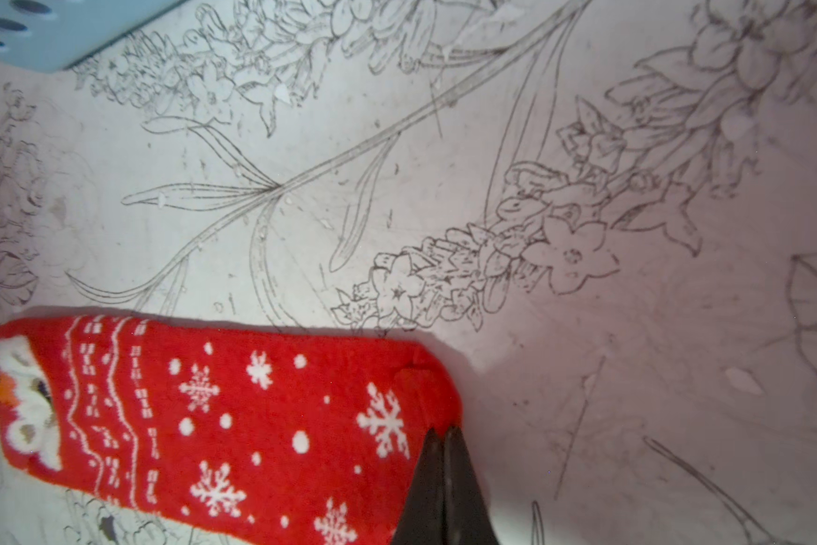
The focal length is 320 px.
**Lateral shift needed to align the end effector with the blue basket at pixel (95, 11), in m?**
0.117 m to the left

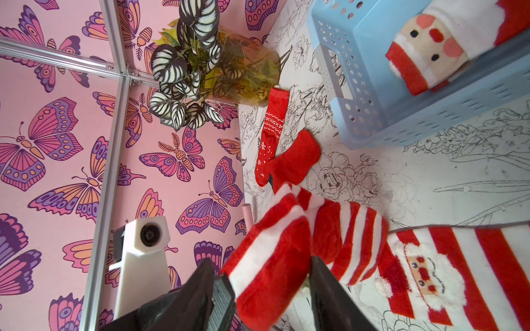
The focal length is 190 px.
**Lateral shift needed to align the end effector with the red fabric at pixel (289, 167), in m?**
0.060 m to the right

